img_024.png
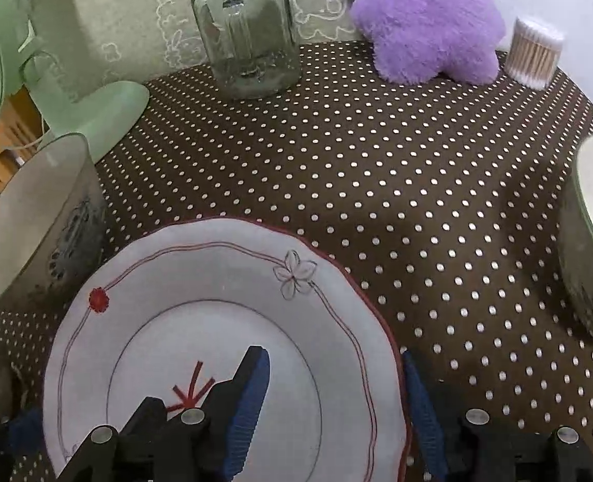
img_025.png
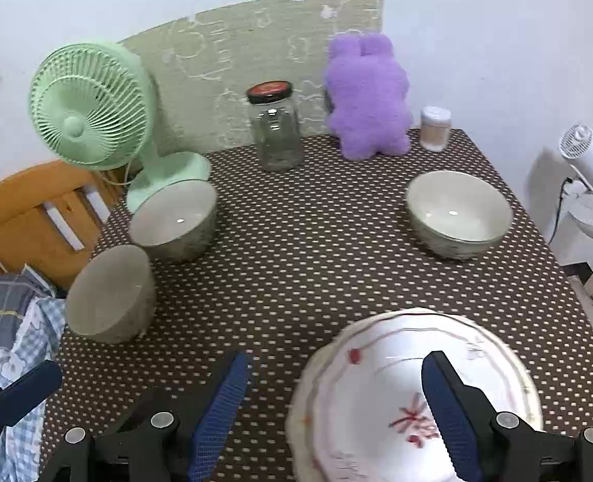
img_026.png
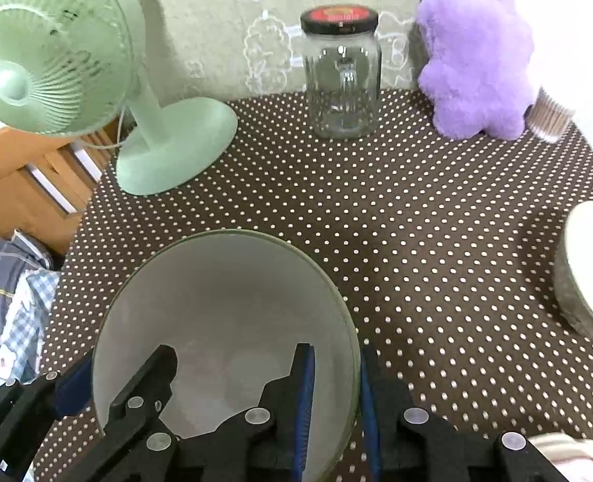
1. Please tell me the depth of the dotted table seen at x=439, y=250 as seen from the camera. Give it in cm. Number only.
25.2
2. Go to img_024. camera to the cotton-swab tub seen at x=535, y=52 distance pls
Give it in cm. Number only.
20.2
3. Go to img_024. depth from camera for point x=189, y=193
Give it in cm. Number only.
20.9
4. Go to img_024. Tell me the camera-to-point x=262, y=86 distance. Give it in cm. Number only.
24.4
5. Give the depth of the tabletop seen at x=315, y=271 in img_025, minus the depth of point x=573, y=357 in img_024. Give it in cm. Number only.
26.2
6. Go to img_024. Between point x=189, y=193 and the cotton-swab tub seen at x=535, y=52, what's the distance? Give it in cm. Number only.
33.3
